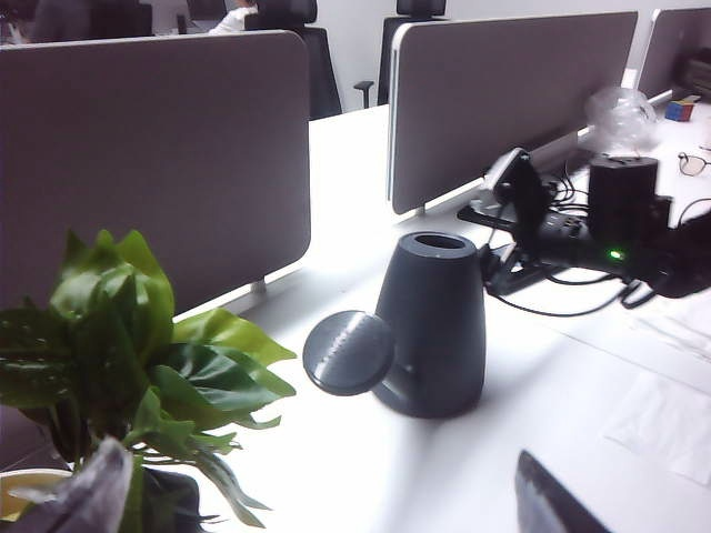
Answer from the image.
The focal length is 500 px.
> Which has more distance from the camera: point (86, 278) or point (578, 347)?
point (578, 347)
> Tell me: point (581, 137) or point (539, 355), which is nearer the camera?
point (539, 355)
> How far does the camera sit from point (656, 324) in metres? Round it. Digits only.
0.68
> which of point (647, 213) and point (680, 23) does the camera see from farther away
point (680, 23)
